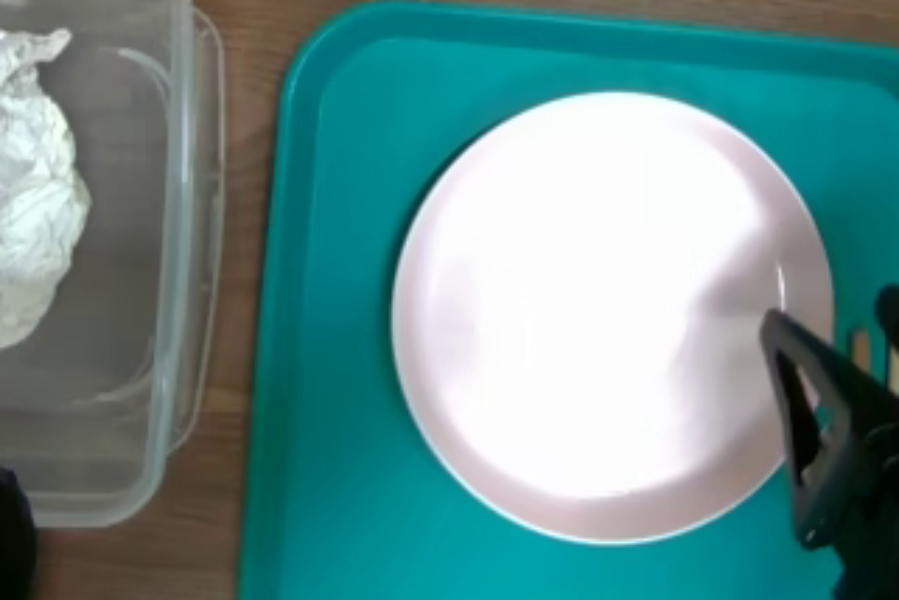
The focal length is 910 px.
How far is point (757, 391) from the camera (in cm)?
39.7
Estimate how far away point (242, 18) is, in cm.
39.3
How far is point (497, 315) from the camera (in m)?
0.390
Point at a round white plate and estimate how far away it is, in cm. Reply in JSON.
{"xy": [611, 245], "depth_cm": 39.5}
